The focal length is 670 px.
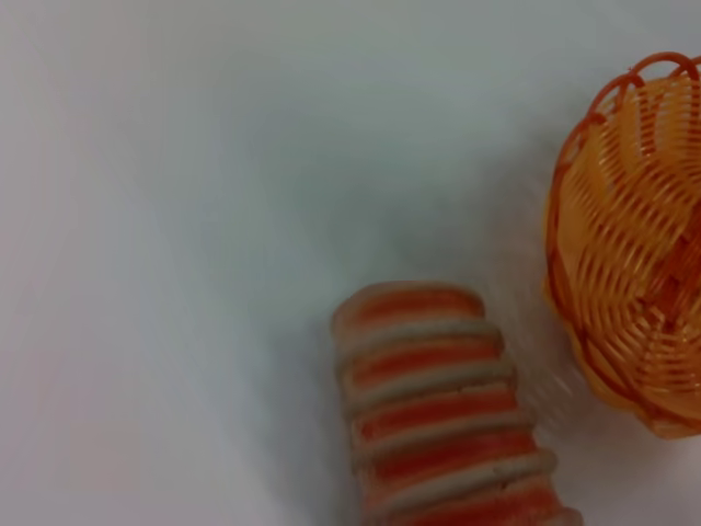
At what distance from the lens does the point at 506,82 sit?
327 millimetres

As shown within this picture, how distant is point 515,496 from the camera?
188 mm

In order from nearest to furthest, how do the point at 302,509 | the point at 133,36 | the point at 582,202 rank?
1. the point at 302,509
2. the point at 582,202
3. the point at 133,36

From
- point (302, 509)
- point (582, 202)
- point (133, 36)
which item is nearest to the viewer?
point (302, 509)

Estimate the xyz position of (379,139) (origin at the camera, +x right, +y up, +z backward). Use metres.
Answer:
(0.016, 0.056, -0.296)

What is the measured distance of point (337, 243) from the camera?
267mm

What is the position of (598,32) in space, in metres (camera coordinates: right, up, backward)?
(0.135, 0.124, -0.356)

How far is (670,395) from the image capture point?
232 mm

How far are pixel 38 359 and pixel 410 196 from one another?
0.510 ft

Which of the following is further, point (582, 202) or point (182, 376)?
point (582, 202)

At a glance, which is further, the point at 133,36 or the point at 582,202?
the point at 133,36

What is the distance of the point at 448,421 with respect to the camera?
0.644 ft

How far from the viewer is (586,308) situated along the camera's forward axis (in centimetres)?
24.7

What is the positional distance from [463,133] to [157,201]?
0.460 ft

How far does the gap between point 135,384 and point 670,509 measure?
0.191m

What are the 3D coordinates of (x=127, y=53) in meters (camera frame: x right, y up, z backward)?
(-0.095, 0.094, -0.296)

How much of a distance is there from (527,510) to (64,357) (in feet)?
0.507

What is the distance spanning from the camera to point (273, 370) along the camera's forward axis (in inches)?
9.30

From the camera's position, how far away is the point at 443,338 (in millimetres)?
210

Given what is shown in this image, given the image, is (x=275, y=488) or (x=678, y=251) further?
(x=678, y=251)

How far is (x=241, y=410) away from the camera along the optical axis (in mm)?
227

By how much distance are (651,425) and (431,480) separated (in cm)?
7.4

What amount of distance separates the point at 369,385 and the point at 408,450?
23 millimetres
